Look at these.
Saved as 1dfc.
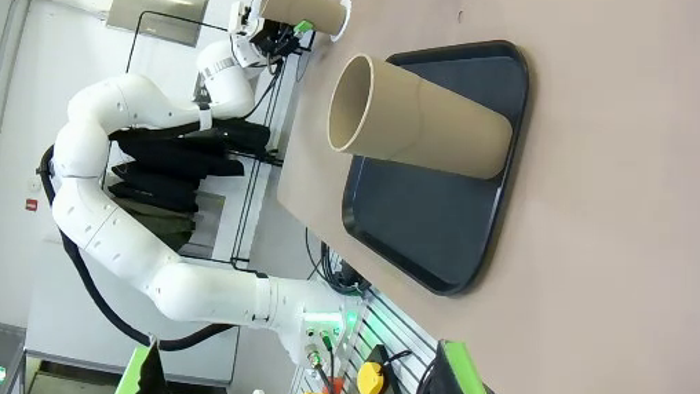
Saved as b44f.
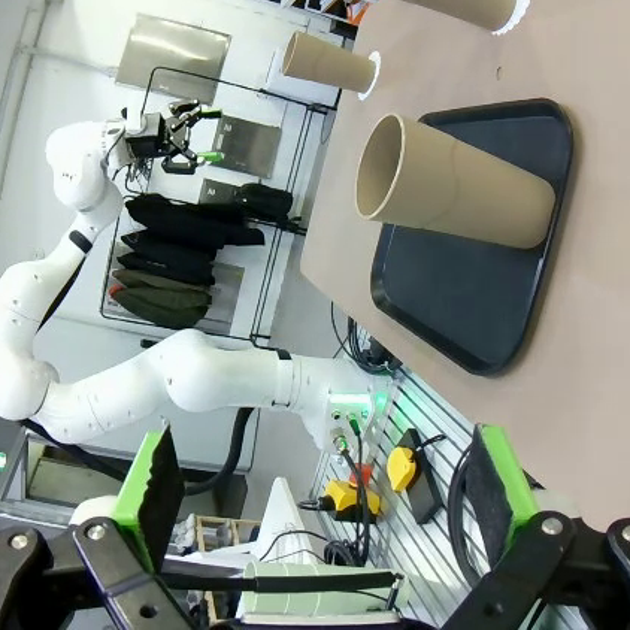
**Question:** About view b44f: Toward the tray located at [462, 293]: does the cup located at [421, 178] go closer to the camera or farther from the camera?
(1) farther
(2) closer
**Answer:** 1

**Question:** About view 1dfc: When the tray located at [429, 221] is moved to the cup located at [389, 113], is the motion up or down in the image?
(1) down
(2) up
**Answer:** 2

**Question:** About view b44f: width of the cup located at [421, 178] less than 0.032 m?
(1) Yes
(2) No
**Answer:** 2

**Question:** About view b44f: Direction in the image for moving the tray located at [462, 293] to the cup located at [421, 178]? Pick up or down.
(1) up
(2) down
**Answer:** 1

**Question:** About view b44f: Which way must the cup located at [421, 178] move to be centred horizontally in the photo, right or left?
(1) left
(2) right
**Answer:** 1

